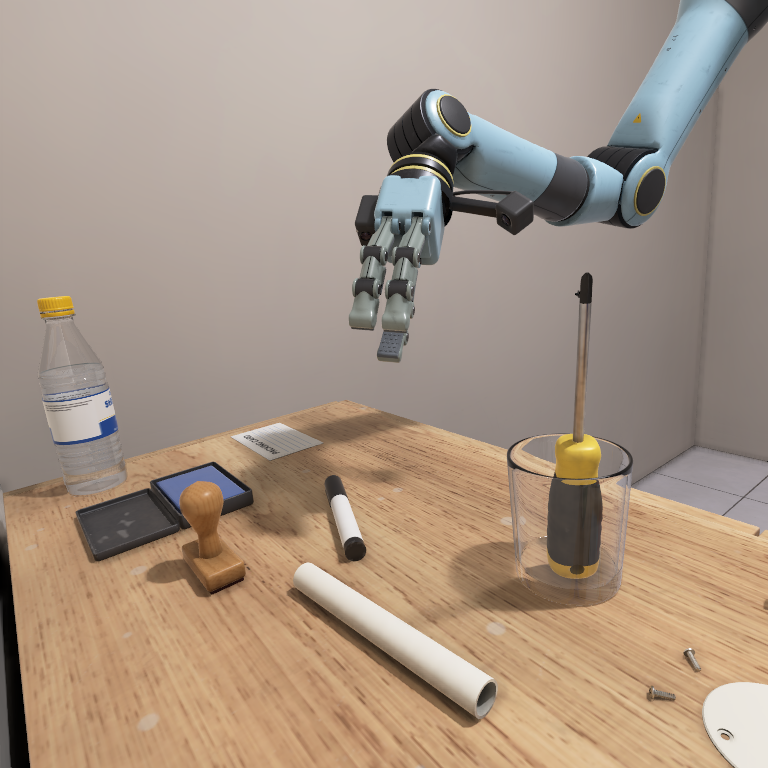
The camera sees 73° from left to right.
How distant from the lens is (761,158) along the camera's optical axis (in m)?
2.067

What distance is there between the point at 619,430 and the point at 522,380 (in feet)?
2.244

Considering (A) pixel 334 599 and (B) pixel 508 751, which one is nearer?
(B) pixel 508 751

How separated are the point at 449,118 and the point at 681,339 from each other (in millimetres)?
2181

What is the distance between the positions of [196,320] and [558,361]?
1197mm

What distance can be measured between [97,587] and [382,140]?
1.074m

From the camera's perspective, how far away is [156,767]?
25.1 centimetres

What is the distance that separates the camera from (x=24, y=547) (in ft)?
1.548

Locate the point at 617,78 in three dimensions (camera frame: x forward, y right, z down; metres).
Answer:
(1.690, 0.765, -1.001)

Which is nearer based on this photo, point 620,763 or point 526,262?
point 620,763

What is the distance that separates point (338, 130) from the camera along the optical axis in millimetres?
1103

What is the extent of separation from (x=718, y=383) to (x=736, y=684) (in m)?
2.507

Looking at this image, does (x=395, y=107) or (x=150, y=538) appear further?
(x=395, y=107)

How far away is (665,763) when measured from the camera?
0.764ft

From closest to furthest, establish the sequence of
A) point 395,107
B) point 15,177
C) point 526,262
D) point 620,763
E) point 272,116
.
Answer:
point 620,763 < point 15,177 < point 272,116 < point 395,107 < point 526,262

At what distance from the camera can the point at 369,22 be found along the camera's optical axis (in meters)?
1.111

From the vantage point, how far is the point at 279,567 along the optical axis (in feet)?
1.336

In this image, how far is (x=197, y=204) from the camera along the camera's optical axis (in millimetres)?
951

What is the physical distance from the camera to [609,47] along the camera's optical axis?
1.639 meters

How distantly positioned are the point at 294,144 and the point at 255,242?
218mm

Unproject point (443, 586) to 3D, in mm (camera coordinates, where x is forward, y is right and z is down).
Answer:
(367, 42, 144)

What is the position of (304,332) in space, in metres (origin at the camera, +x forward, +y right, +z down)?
(1.125, -0.173, -0.112)

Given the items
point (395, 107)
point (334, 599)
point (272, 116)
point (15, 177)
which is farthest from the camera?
point (395, 107)
